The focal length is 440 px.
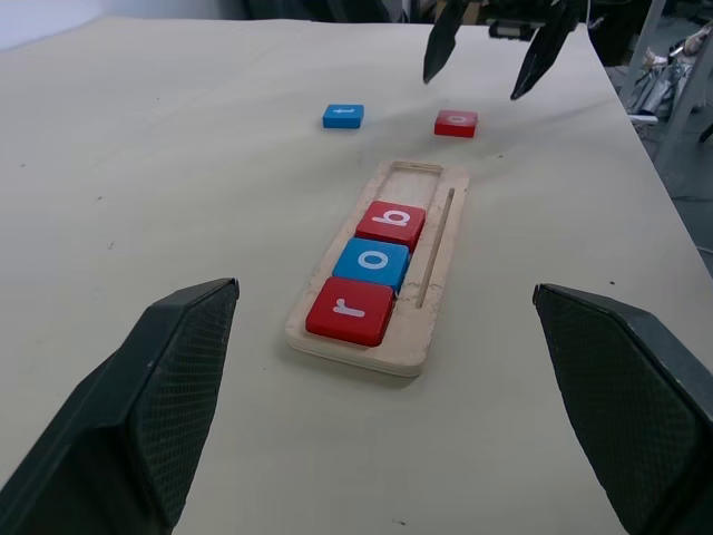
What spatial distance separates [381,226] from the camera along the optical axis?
212 mm

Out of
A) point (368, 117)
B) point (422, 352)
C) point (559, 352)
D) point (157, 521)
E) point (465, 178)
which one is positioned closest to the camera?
point (157, 521)

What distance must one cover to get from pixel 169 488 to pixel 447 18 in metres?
0.352

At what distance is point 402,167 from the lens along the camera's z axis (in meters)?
0.277

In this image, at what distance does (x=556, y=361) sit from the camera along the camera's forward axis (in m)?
0.092

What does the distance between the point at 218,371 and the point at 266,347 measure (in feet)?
0.272

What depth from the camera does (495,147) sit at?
0.991 feet

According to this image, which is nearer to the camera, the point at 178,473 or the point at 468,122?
the point at 178,473

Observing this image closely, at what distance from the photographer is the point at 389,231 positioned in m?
0.209

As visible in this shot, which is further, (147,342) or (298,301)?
(298,301)

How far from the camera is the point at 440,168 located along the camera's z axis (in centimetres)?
27.3

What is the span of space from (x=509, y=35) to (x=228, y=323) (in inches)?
12.56

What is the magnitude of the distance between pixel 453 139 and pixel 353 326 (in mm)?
203

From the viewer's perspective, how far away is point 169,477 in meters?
0.065

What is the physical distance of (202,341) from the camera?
7.7 cm

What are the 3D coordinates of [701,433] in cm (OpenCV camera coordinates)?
(4.4, 2.1, 5.5)

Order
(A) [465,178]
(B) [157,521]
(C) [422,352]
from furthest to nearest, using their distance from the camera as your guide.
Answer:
(A) [465,178], (C) [422,352], (B) [157,521]

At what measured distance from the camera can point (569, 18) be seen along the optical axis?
0.297 metres

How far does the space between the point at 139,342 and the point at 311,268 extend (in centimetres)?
14.1

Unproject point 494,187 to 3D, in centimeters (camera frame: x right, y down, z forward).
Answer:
(8.2, -4.9, 25.9)

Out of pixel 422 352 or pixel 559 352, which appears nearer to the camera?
pixel 559 352

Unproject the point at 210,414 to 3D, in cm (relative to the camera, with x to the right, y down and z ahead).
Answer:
(-2.7, 2.7, 8.2)
